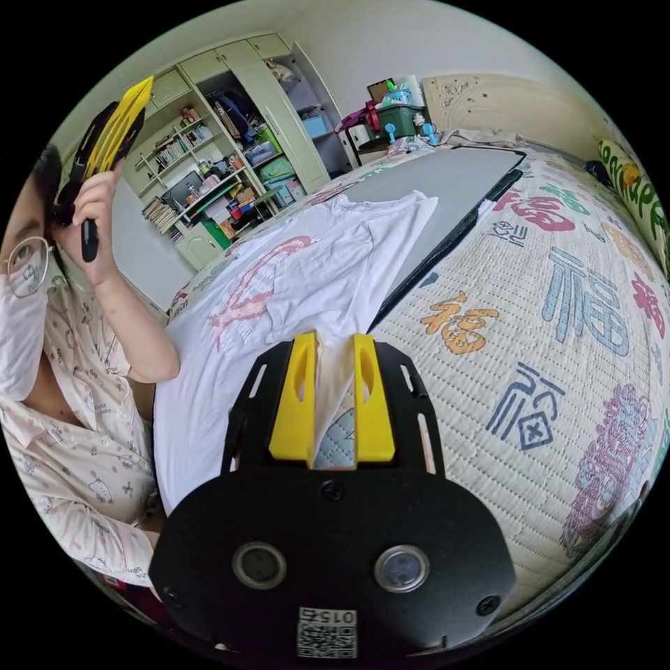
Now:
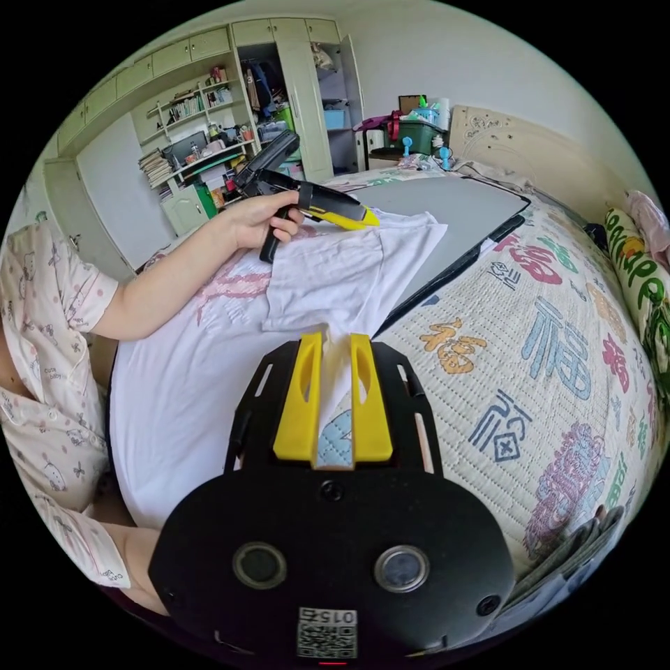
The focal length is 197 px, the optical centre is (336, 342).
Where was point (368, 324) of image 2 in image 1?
[359, 318]
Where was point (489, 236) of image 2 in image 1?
[486, 197]
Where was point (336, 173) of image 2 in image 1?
[332, 178]
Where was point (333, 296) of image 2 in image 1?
[325, 298]
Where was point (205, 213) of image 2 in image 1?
[219, 246]
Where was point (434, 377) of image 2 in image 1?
[439, 362]
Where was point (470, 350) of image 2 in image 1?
[480, 323]
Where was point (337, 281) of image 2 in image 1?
[331, 283]
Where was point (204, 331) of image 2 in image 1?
[223, 355]
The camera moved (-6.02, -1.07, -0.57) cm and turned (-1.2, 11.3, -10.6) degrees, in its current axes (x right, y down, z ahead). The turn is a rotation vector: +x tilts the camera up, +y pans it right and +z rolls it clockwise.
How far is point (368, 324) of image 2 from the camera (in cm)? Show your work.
In image 1: (359, 318)
Lens distortion: small
Corrected for the turn = (359, 318) rotated by (1.2, -11.3, 10.6) degrees = (325, 315)
Parallax in x = 325 - 368 = -43 px
Pixels from centre = 325 - 336 = -11 px
Depth = (focal length * move right - pixels from centre * move ahead) / parallax = (197 * (-6.02) - (-11) * (-0.57)) / (-43) = (-1185.94 - 6.27) / (-43) = -1192.21 / (-43) = 27.7 cm
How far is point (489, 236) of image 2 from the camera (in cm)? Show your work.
In image 1: (486, 197)
Lens distortion: too large to triangulate
Depth ≈ 43.0 cm
